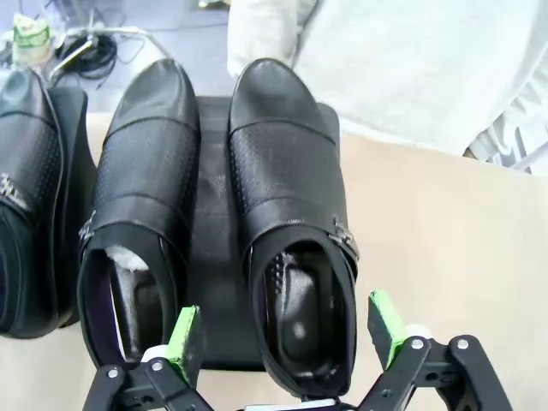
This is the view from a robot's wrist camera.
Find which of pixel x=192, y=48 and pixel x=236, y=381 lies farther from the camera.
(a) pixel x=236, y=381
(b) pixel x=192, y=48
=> (b)
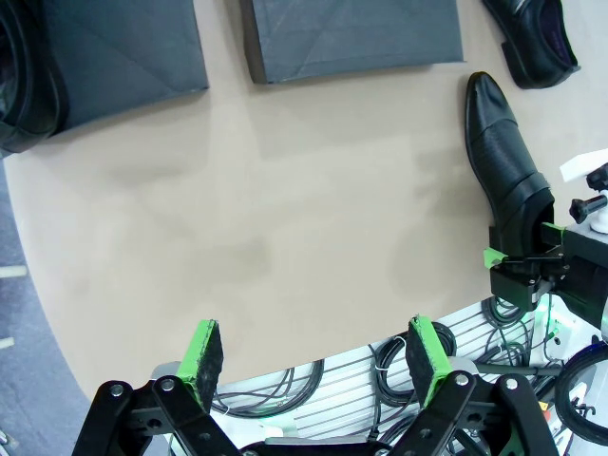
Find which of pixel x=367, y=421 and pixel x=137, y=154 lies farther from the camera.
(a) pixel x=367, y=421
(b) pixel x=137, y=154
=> (a)
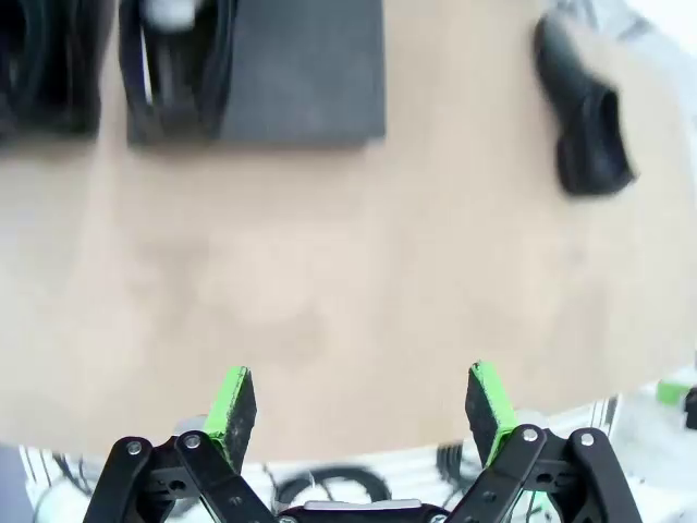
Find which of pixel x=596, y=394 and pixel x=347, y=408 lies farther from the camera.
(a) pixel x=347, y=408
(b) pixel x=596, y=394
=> (b)
